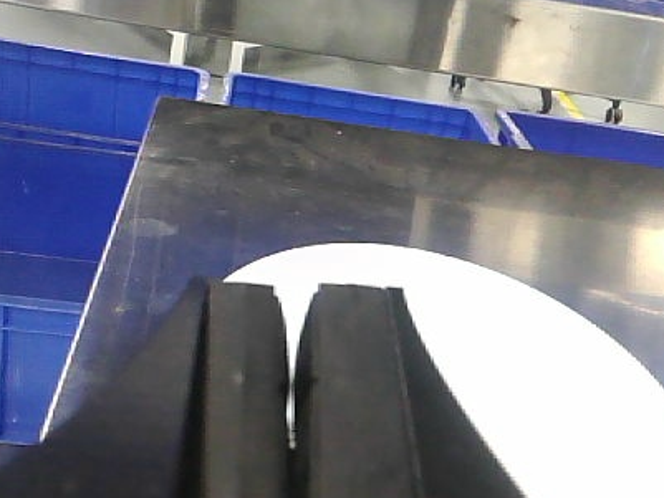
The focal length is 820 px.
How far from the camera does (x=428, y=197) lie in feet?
1.62

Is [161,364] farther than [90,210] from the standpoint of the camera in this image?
No

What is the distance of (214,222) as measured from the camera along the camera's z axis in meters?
0.42

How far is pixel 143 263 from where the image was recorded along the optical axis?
377 millimetres

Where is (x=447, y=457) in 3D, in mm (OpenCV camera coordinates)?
(11, 20, 83)

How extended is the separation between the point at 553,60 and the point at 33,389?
1.751ft

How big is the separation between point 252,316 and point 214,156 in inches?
15.40

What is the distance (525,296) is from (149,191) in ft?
0.68

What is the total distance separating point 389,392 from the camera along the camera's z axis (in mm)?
92

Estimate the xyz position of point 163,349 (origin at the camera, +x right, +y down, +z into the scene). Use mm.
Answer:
(-20, 12, 96)

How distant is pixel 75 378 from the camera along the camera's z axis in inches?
12.05

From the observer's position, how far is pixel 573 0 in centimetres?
55.1

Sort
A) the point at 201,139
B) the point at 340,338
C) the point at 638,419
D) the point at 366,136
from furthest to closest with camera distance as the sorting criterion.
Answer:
1. the point at 366,136
2. the point at 201,139
3. the point at 638,419
4. the point at 340,338

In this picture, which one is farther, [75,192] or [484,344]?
[75,192]

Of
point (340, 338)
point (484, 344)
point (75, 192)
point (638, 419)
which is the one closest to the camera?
point (340, 338)

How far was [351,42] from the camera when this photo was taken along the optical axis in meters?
0.53

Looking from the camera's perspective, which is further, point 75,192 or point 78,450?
point 75,192

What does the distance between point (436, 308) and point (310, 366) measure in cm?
26.7

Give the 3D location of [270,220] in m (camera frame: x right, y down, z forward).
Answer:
(-0.033, -0.015, 0.435)

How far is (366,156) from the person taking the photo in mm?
528

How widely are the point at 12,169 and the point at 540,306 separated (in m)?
0.80

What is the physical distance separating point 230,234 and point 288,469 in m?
0.33

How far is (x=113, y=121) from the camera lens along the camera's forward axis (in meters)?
1.21
